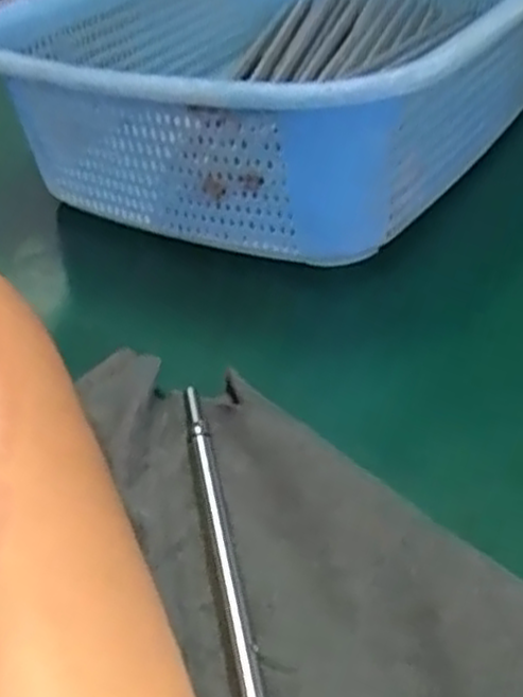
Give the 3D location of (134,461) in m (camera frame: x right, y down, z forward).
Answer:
(-0.041, 0.036, 0.267)

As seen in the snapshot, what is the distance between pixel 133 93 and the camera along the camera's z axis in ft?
1.044

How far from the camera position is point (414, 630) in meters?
0.213

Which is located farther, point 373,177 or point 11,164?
point 11,164

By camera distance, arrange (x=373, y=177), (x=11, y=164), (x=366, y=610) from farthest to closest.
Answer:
(x=11, y=164), (x=373, y=177), (x=366, y=610)

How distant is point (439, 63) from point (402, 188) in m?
0.059

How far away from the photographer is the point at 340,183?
1.064ft

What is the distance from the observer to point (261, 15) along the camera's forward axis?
529 millimetres

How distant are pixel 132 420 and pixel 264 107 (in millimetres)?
121

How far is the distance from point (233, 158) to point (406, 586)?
0.599 feet

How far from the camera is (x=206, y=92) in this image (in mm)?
301

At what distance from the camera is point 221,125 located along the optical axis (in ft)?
1.044

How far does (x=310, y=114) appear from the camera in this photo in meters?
0.294

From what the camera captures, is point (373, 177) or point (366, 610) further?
point (373, 177)

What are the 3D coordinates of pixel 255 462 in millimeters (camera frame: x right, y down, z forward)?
(-2, 36, 266)

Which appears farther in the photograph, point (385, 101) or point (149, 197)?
point (149, 197)

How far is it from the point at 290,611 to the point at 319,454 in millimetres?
51

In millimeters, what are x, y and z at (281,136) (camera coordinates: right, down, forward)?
(7, -78, 309)

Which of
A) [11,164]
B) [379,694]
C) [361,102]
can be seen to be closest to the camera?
[379,694]

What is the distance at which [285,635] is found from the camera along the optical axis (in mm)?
220

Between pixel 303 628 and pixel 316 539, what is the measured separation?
0.028 m

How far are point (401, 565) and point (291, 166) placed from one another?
0.162 meters

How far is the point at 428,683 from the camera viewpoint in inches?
7.90
